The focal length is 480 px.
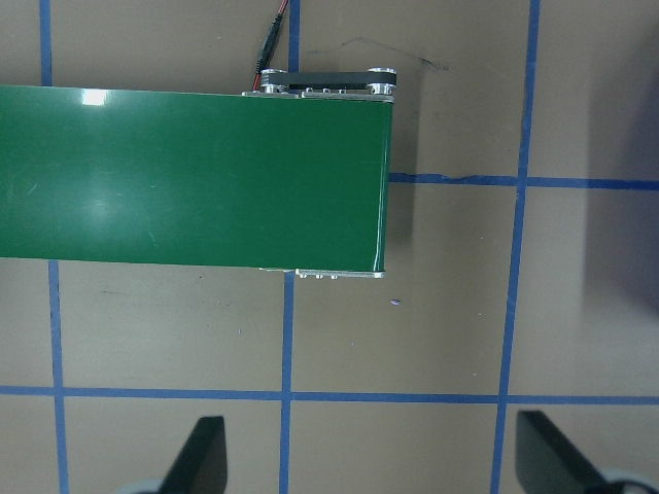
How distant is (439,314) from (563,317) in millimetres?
135

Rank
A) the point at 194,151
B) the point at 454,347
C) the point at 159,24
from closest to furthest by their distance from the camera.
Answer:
the point at 194,151 → the point at 159,24 → the point at 454,347

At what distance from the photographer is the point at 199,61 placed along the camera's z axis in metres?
0.465

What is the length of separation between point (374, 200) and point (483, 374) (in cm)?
24.0

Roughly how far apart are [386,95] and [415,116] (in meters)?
0.076

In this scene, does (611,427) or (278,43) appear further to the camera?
(611,427)

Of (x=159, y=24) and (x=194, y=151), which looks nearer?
(x=194, y=151)

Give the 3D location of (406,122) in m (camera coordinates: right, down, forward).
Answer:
(0.073, -0.124, 0.479)

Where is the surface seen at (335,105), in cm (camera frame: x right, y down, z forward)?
(0.1, -12.1, 40.8)

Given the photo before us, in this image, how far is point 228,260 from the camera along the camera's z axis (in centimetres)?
42.2

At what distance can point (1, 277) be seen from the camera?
48.8cm

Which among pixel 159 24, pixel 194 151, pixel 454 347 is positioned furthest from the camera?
pixel 454 347

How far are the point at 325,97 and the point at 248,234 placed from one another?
0.137 meters

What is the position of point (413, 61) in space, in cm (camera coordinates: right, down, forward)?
(7.9, -18.3, 47.1)

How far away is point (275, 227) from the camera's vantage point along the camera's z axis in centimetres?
42.0

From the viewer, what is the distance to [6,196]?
0.409 metres

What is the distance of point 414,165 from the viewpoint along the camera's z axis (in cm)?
48.5

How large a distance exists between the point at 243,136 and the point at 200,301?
0.610 ft

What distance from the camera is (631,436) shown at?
1.749ft

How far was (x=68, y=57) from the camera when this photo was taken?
462 mm

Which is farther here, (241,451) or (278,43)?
(241,451)

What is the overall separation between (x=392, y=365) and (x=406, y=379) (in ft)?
0.070

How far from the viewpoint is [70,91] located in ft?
1.313
